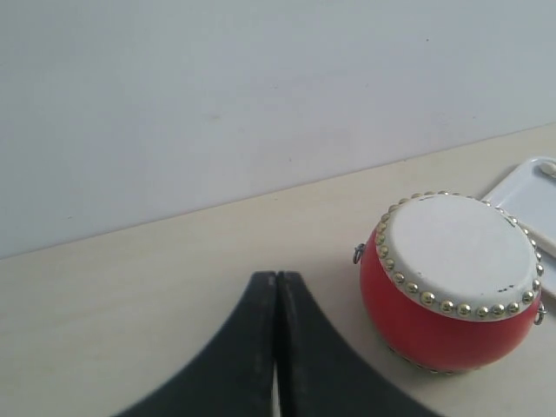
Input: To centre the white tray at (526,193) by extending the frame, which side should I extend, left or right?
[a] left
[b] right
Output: b
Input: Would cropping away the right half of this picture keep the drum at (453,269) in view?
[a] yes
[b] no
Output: b
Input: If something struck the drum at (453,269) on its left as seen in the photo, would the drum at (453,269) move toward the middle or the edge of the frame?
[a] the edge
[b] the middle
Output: a
